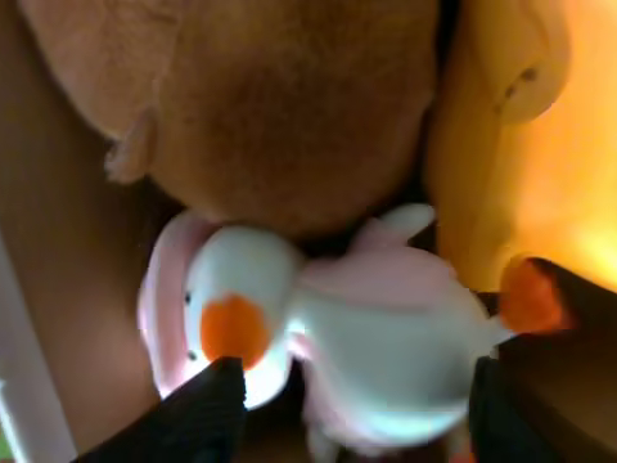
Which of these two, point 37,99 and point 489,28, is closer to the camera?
point 489,28

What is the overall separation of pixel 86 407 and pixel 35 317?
0.024 metres

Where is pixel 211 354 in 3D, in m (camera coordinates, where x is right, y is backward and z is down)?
(-0.021, -0.096, 0.027)

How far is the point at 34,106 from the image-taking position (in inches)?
3.99

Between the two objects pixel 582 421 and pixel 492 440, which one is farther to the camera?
pixel 582 421

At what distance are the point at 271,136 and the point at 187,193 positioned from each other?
0.086 ft

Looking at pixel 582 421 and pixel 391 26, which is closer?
pixel 391 26

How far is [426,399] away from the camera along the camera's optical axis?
0.094 meters

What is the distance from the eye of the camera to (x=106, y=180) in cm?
12.2

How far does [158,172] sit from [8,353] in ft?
0.155

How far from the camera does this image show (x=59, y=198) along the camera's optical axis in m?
0.106

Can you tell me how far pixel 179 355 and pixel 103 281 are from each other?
29 mm

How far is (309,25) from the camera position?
0.080 metres

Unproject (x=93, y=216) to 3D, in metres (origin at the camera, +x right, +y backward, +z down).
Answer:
(-0.056, -0.116, -0.004)

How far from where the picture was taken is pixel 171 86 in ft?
0.290

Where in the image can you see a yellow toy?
(552,167)

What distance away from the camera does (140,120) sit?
0.095m

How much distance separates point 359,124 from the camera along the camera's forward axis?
9.1 centimetres

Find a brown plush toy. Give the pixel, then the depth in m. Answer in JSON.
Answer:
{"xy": [270, 104], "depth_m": 0.086}
